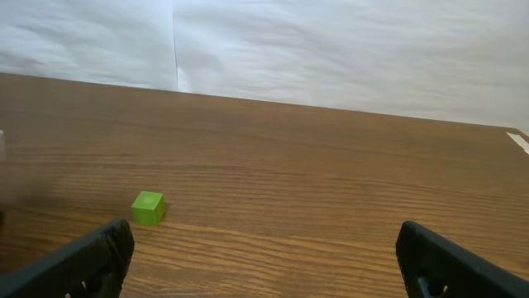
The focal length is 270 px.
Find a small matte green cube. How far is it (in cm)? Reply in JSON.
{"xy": [147, 206], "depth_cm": 29.4}
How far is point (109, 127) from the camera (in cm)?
47.3
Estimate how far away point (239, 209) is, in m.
0.336
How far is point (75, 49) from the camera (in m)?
0.594
